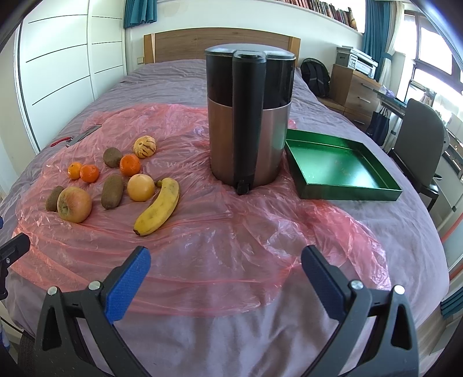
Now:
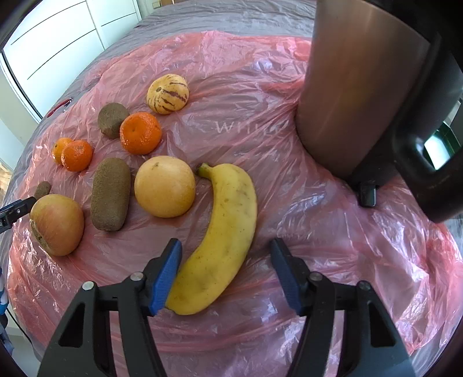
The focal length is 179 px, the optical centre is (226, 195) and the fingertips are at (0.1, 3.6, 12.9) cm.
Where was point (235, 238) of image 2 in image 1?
[166, 200]
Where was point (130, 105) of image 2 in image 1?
[122, 150]
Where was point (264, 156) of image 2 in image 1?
[187, 176]
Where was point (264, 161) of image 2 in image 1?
[187, 178]
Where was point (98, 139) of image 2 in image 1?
[103, 166]
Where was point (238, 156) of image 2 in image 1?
[175, 177]
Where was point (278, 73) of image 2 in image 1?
[206, 135]
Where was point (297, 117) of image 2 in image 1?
[210, 159]
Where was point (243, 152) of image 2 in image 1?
[177, 175]
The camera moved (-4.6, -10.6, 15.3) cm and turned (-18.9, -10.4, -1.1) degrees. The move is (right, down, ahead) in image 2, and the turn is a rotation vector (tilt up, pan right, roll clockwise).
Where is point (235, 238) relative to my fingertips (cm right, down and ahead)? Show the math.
In image 1: (166, 200)
Lens distortion: small
Corrected for the turn = (166, 200) rotated by (18.9, 10.4, 1.1) degrees = (199, 139)
Disparity in y = 139 - 238 = -99 px
Pixels from centre = 139 - 195 = -56 px
Depth = (focal length * move down - pixels from centre * move ahead) / disparity = (179 * (-10.6) - (-56) * 15.3) / (-99) = (-1897.4 - (-856.8)) / (-99) = -1040.6 / (-99) = 10.5 cm
Right of the camera = (x - centre x) * depth / focal length = (235 - 226) * 10.5 / 179 = 0.5 cm
Down from the camera = (y - centre y) * depth / focal length = (238 - 195) * 10.5 / 179 = 2.5 cm
Offset = (right, down, depth) - fingertips = (0.5, 2.5, 10.5) - (0.1, 3.6, 12.9) = (0.4, -1.1, -2.4) cm
Between the fingers? maybe
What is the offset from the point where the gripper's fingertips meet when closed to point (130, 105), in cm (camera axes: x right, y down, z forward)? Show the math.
In image 1: (122, 150)
Lens distortion: too large to triangulate
Estimated depth ≈ 20.1 cm
Right of the camera ≈ -13.4 cm
Down from the camera ≈ -12.5 cm
Offset = (right, down, depth) - fingertips = (-13.4, -12.5, 20.1) - (0.1, 3.6, 12.9) = (-13.5, -16.1, 7.2) cm
Between the fingers? no
